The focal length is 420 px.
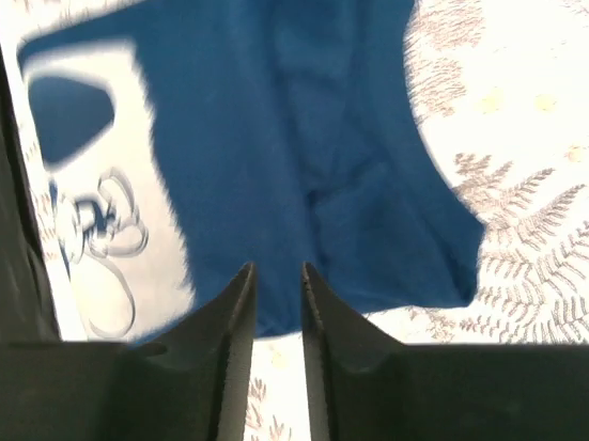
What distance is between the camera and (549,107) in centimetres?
22.9

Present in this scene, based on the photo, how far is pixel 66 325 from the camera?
312 mm

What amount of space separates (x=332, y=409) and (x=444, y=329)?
21.0cm

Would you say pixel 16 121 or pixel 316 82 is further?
pixel 16 121

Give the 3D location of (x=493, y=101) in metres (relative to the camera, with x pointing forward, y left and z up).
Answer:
(0.235, -0.110, 0.066)

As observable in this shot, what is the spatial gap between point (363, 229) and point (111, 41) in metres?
0.191

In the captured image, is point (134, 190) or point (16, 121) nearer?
point (134, 190)

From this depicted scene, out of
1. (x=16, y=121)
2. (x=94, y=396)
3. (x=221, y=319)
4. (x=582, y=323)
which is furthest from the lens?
(x=16, y=121)

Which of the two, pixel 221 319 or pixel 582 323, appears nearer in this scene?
pixel 221 319

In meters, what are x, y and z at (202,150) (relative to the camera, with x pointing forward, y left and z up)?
(0.244, 0.054, 0.041)

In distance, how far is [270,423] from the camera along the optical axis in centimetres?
28.0

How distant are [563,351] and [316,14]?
0.824 ft

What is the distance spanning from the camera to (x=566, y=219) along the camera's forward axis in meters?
0.231

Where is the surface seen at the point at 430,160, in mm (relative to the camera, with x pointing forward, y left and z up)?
(242, -78, 34)

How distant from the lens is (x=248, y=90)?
248 millimetres

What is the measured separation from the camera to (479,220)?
0.239 m

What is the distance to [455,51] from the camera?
23.7cm

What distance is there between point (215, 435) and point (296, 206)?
0.186 metres

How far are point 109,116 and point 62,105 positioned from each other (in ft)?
0.103

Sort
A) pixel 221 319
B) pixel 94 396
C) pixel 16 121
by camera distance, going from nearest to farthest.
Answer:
1. pixel 94 396
2. pixel 221 319
3. pixel 16 121

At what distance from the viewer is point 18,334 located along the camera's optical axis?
1.063 feet

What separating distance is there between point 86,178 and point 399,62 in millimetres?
195

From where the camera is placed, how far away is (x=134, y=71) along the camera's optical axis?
249 millimetres
